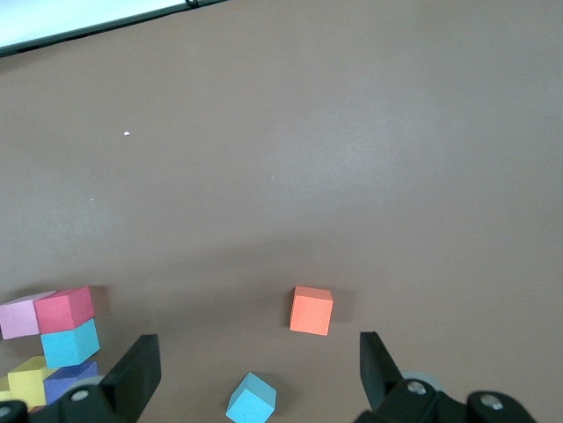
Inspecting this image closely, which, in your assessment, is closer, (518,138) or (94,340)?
(518,138)

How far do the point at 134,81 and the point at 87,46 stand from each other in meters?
0.105

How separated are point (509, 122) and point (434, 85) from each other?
144 millimetres

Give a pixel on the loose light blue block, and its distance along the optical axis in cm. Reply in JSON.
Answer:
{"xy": [251, 399], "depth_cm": 56.5}

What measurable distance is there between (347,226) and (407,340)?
0.765ft

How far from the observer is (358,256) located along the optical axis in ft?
1.973

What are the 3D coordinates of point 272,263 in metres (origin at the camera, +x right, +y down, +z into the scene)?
(-0.020, 0.089, 0.609)

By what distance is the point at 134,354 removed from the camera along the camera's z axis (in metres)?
0.127

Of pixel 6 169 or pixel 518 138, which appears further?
pixel 6 169

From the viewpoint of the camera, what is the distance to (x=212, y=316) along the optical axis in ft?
2.033

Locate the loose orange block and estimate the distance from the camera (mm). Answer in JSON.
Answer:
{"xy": [311, 311], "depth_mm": 552}

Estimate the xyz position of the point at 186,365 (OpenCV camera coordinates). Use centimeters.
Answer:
(-17.9, 28.2, 62.7)

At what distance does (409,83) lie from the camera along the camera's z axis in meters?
0.580

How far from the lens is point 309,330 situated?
0.554 meters

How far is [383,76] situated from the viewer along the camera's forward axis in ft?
1.908

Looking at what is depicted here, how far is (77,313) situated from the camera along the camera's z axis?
1.916ft

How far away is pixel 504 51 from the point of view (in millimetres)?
569
